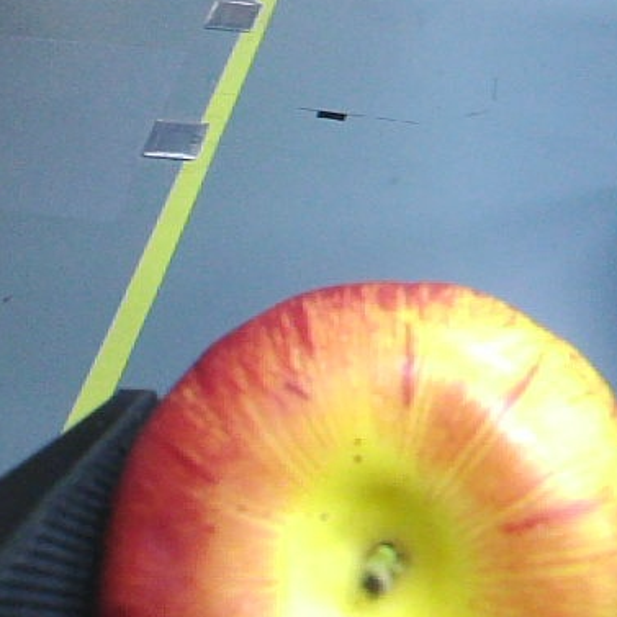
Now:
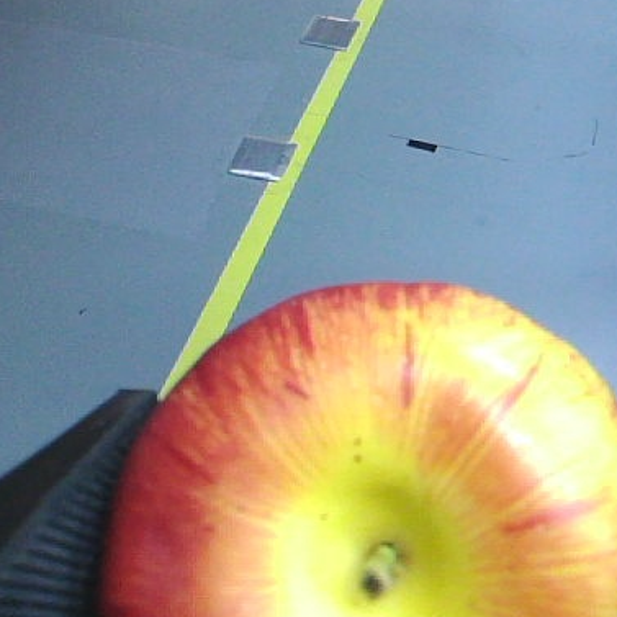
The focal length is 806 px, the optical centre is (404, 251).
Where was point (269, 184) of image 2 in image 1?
[184, 163]
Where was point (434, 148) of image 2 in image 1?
[343, 117]
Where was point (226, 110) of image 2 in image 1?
[135, 97]
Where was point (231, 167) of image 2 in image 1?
[145, 151]
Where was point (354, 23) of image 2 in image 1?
[256, 6]
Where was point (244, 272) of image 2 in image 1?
[166, 249]
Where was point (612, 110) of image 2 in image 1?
[510, 70]
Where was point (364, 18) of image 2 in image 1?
[265, 0]
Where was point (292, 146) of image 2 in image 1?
[204, 126]
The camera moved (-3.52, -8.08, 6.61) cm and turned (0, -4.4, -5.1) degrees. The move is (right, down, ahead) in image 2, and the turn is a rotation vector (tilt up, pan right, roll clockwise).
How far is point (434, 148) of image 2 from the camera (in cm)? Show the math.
Same point in image 1: (343, 117)
Lens distortion: small
Without the rotation = (343, 117) rotated by (0, 4.4, 5.1) degrees = (417, 115)
Parallax in y = 115 - 148 = -33 px
Pixels from centre = 115 - 251 = -136 px
Depth = (focal length · move down - pixels from centre · move ahead) / parallax = (806 · (-8.08) - (-136) · 6.61) / (-33) = (-6512.48 - (-898.96)) / (-33) = -5613.52 / (-33) = 170.1 cm
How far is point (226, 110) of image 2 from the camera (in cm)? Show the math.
Same point in image 1: (135, 97)
Lens distortion: small
Without the rotation = (135, 97) rotated by (0, 4.4, 5.1) degrees = (216, 80)
Parallax in y = 80 - 110 = -30 px
Pixels from centre = 80 - 251 = -171 px
Depth = (focal length · move down - pixels from centre · move ahead) / parallax = (806 · (-8.08) - (-171) · 6.61) / (-30) = (-6512.48 - (-1130.31)) / (-30) = -5382.17 / (-30) = 179.4 cm
